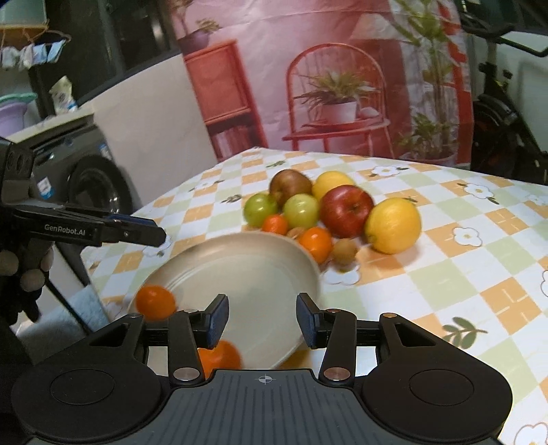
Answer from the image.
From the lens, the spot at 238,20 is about 0.673 m away.
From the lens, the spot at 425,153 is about 0.949 m away.
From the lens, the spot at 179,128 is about 1.198 m away.
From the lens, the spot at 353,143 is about 0.948 m away.
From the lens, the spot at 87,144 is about 1.014 m away.
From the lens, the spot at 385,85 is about 0.803 m away.
